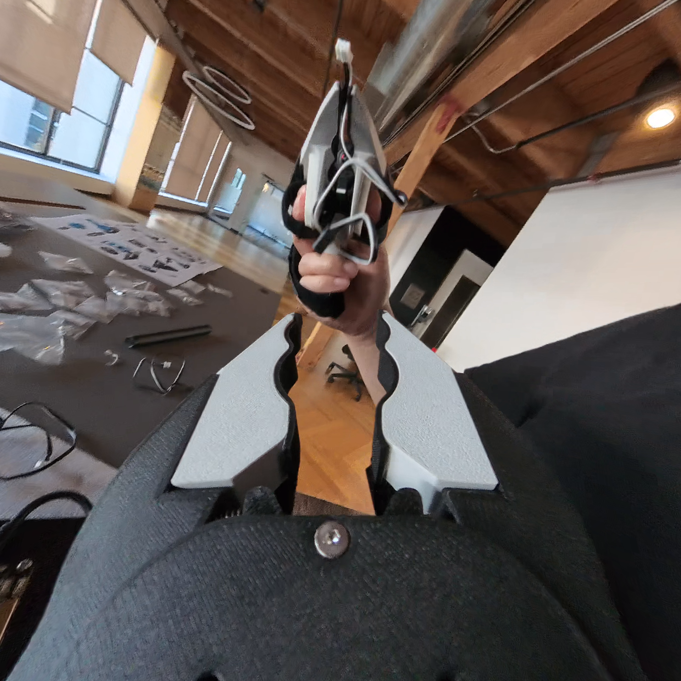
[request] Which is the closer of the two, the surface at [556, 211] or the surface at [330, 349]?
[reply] the surface at [556, 211]
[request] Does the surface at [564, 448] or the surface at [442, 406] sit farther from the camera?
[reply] the surface at [564, 448]
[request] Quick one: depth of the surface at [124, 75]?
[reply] about 15.0 ft
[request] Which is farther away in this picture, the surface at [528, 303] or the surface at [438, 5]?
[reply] the surface at [528, 303]
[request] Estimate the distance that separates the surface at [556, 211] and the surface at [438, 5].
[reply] about 6.5 ft
